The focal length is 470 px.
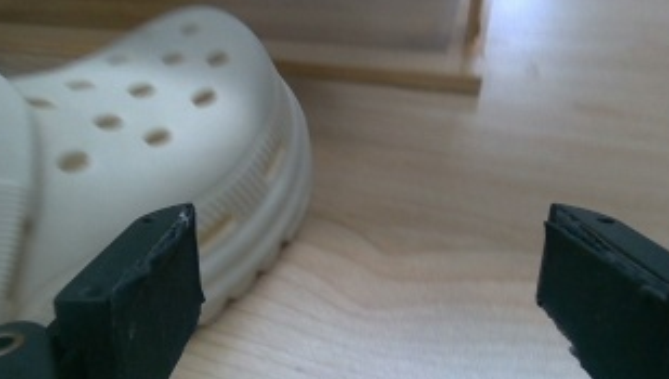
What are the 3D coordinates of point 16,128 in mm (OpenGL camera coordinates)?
(-86, 16, -125)

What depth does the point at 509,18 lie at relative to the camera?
0.967 feet

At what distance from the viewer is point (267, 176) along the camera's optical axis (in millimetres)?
175

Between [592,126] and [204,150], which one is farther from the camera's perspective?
[592,126]

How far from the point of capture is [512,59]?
0.878ft

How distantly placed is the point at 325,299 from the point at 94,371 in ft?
0.40

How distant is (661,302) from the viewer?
64mm

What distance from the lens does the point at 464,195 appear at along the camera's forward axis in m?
0.21

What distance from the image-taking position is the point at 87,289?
2.51 inches

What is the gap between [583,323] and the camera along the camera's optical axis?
0.266 feet

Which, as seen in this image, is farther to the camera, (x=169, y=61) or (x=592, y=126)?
(x=592, y=126)

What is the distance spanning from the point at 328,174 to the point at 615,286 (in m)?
0.16

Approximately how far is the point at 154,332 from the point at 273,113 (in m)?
0.12

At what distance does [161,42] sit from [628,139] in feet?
0.69

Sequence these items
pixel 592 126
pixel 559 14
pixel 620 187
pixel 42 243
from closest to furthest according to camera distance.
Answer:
1. pixel 42 243
2. pixel 620 187
3. pixel 592 126
4. pixel 559 14

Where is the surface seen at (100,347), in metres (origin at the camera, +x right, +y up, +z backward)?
(-0.032, -0.021, -0.062)

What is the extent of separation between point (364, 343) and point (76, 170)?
0.11 metres

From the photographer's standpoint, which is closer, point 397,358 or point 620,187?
point 397,358

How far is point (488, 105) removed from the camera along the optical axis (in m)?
0.24

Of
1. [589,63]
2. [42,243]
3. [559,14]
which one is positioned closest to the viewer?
[42,243]

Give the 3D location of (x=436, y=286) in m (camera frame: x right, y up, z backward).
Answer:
(0.039, -0.037, -0.179)

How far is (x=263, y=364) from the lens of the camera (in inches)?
6.48

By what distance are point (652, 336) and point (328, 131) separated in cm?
19.0
